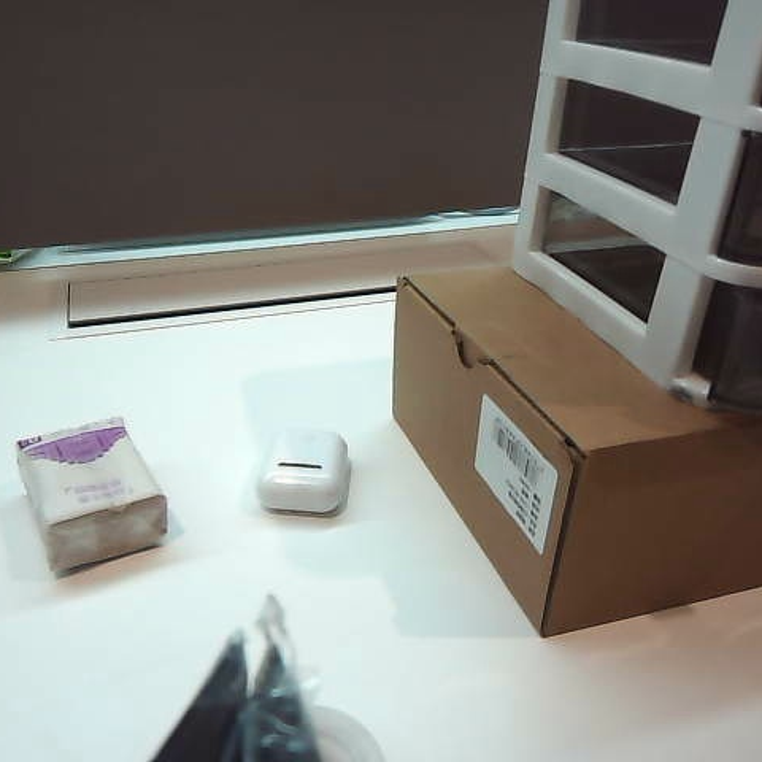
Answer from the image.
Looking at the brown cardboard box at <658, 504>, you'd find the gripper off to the left in this shot.
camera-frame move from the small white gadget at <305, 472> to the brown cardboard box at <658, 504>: 0.135 m to the right, 0.003 m down and 0.072 m back
